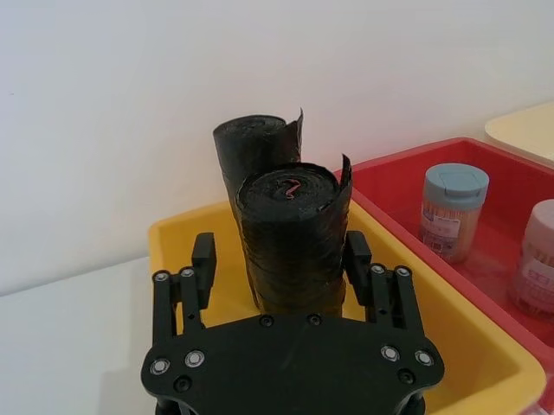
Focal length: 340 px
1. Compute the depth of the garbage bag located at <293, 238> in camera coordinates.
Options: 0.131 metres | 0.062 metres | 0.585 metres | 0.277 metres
0.131 metres
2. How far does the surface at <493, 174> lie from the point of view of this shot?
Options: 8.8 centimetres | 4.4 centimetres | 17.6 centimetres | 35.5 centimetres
35.5 centimetres
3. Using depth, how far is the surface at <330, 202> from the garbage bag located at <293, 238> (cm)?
2.0 centimetres
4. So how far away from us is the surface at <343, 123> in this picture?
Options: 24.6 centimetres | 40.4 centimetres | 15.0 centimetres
40.4 centimetres
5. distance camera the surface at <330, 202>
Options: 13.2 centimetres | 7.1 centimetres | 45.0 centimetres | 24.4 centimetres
13.2 centimetres
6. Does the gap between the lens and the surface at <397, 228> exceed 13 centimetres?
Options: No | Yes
Yes
